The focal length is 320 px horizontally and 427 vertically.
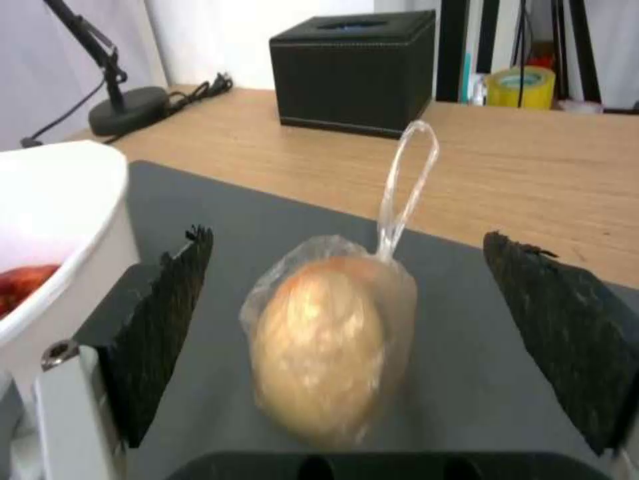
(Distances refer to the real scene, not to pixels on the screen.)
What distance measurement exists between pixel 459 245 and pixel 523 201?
7.6 cm

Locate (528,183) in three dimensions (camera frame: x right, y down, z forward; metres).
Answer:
(0.190, -0.040, 0.292)

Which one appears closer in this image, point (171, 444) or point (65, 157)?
point (171, 444)

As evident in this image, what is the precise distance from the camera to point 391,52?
0.36 metres

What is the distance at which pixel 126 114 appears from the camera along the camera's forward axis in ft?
1.83

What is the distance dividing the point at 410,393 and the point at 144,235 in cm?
28.0

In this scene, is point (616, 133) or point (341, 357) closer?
point (341, 357)

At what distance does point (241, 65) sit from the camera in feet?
2.10

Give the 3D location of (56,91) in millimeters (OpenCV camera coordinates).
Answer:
(-597, -253, 715)

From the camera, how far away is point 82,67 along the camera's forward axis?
0.70 m

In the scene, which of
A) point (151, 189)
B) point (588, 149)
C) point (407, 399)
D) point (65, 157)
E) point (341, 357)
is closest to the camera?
point (341, 357)

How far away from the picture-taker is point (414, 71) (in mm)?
383

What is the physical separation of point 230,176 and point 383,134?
190 mm

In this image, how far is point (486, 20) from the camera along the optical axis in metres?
0.98

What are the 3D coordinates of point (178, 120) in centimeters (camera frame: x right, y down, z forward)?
(-25.2, -15.9, 56.2)

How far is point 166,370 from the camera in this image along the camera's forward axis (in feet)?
0.30

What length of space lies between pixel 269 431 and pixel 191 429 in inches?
1.88

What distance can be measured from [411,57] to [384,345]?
11.55 inches

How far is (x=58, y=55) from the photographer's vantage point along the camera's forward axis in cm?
68.4

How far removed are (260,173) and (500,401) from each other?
0.29m

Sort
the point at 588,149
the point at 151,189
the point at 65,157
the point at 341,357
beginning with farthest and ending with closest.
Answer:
the point at 151,189 > the point at 588,149 > the point at 65,157 > the point at 341,357

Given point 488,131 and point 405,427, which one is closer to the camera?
point 405,427

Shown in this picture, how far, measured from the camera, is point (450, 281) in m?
0.23
